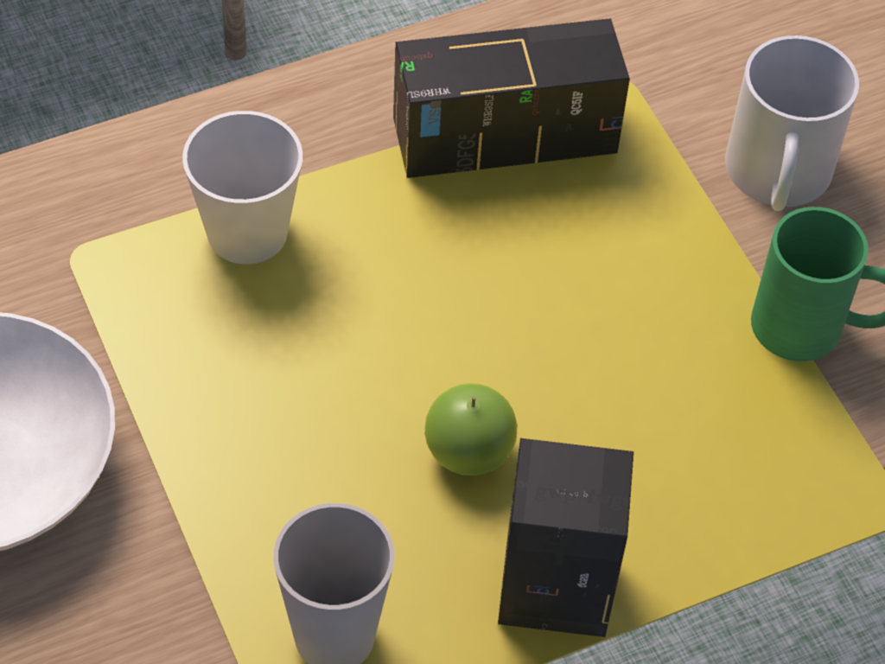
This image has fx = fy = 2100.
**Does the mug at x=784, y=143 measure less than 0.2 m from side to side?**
yes

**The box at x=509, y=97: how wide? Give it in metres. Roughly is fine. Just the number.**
0.1

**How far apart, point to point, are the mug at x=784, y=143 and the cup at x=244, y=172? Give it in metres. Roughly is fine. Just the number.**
0.4

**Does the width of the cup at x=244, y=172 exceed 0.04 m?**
yes

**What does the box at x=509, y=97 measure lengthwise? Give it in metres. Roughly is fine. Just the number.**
0.2

